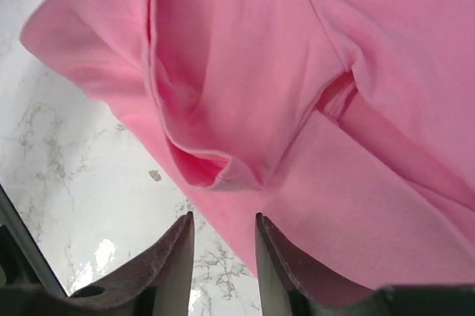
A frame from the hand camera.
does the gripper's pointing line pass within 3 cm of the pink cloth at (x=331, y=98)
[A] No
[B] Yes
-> A
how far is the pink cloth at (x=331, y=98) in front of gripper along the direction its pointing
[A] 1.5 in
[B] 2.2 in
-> B
